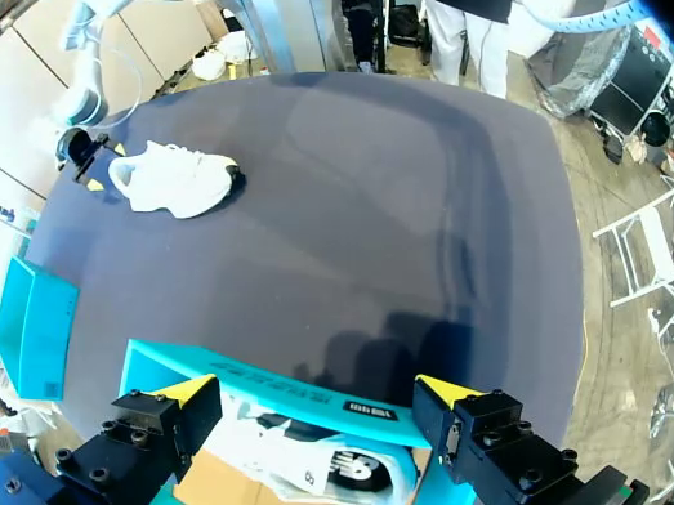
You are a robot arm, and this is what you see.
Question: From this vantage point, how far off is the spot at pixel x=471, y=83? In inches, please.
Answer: 62.3 in

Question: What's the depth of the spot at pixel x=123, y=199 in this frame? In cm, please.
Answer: 49.7 cm

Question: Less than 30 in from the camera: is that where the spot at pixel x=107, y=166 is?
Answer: yep

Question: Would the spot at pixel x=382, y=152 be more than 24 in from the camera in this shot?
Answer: nope

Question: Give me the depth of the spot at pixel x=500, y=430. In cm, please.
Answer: 6.0 cm

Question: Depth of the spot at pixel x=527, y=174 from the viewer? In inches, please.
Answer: 15.8 in

